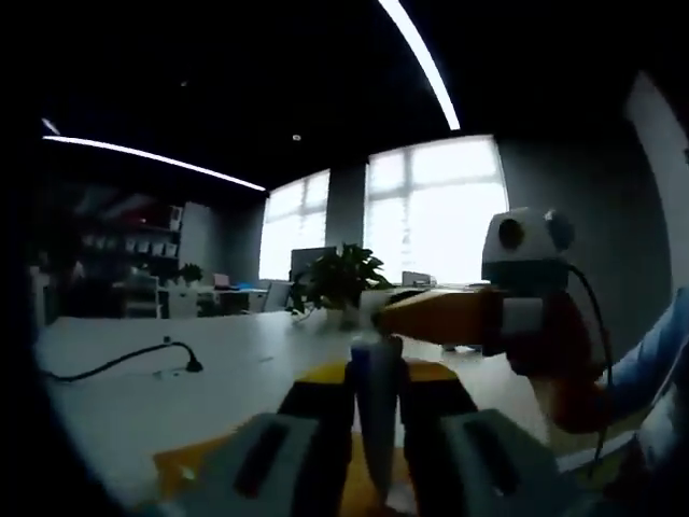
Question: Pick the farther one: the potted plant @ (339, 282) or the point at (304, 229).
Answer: point at (304, 229)

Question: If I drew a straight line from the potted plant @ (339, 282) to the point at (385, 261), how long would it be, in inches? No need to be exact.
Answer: 72

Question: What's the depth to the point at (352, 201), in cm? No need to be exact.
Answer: 300

